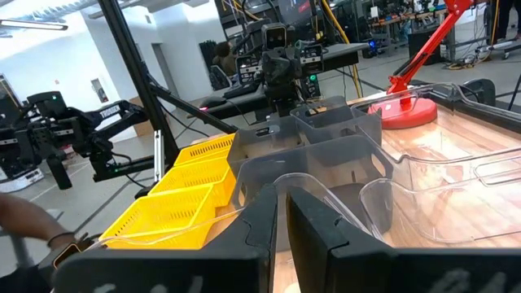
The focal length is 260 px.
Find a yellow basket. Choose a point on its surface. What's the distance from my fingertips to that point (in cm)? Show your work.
Where the fingertips would meet: at (284, 193), depth ≈ 10.9 cm
Yellow basket: at (159, 215), depth ≈ 48.2 cm
Forward = object depth − fingertip depth = 48.2 − 10.9 = 37.3 cm
Right of the fingertips ≈ -19.1 cm
Down from the fingertips ≈ 10.4 cm
Straight-line distance = √(forward² + right² + down²) = √(37.3² + (-19.1)² + 10.4²) = 43.2 cm
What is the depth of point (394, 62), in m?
4.455
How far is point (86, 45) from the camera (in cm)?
447.5
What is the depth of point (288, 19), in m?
1.206
